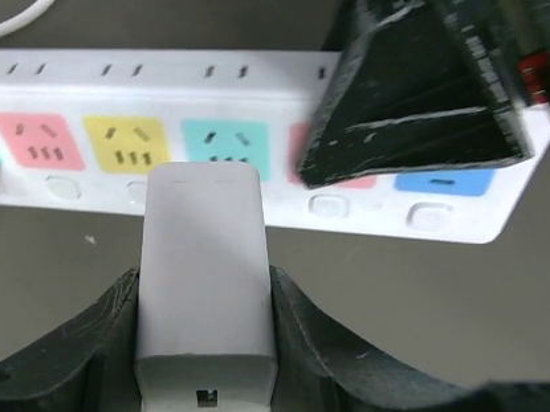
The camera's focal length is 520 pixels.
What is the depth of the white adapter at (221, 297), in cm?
11.4
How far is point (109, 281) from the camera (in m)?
0.300
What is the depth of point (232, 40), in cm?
27.3
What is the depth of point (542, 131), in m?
0.163
